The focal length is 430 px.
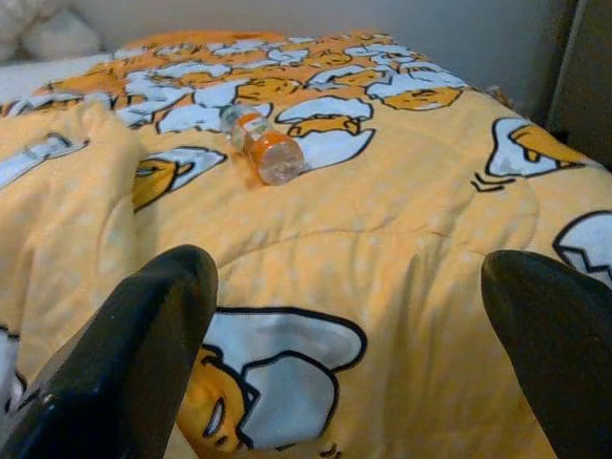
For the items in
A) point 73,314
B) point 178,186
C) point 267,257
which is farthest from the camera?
point 178,186

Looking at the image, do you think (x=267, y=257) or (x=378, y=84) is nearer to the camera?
(x=267, y=257)

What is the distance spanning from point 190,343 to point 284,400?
288 mm

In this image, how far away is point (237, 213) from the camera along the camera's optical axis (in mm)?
417

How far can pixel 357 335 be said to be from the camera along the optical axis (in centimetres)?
34.3

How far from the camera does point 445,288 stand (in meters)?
0.361

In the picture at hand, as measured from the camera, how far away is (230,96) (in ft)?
2.494

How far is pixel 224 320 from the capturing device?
1.146 ft

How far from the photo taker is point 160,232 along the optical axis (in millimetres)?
396

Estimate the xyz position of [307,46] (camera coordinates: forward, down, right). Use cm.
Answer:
(114.0, -48.7, 0.4)

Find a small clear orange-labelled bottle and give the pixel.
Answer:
(261, 145)

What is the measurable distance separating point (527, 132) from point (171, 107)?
539mm

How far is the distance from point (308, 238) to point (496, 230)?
0.560ft

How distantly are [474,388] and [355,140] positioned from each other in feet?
1.017

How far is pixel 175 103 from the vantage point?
730 millimetres

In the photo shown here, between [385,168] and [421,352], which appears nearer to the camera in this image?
[421,352]

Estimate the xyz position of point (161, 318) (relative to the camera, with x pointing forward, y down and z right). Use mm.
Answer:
(72, 15, -24)

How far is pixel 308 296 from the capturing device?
351mm
